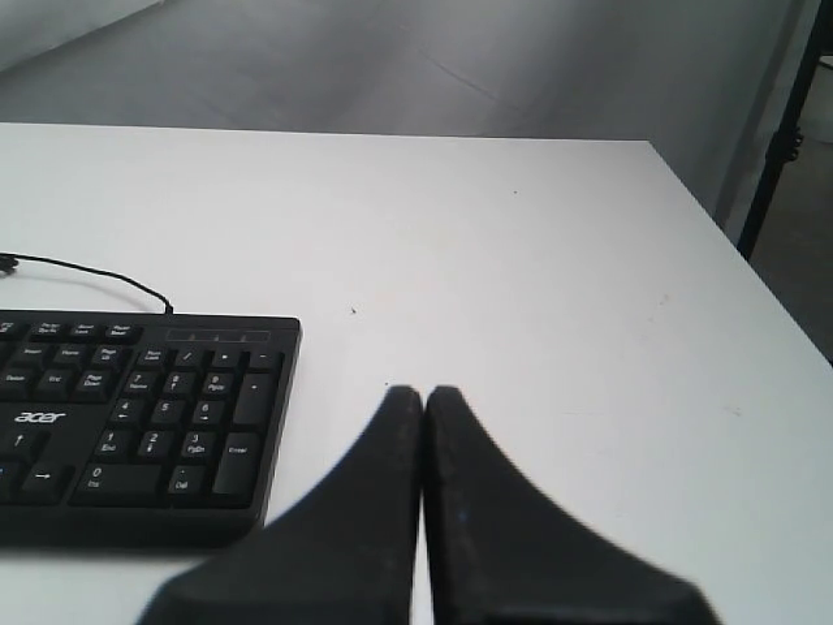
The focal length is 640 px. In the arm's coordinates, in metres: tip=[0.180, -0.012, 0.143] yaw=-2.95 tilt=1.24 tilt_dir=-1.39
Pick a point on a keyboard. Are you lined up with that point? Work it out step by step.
Keyboard: pixel (143, 423)
Going straight down, the gripper lands: below the picture
Offset right in the picture: about -0.124 m
Offset up in the picture: about 0.128 m
Picture right, in the arm's axes = (cos(yaw), sin(yaw)) = (cos(-2.95), sin(-2.95)) = (-0.982, -0.190)
Picture up, in the arm's axes = (-sin(yaw), cos(yaw)) = (0.190, -0.982)
Move = offset right * picture right + offset up * picture up = -0.124 * (-0.982, -0.190) + 0.128 * (0.190, -0.982) = (0.146, -0.102) m
New position = tip + move = (0.180, -0.012) + (0.146, -0.102) = (0.326, -0.114) m
Distance to move = sqrt(0.146^2 + (-0.102)^2) = 0.178 m
Lined up (within 0.02 m)? 0.178 >= 0.02, so no
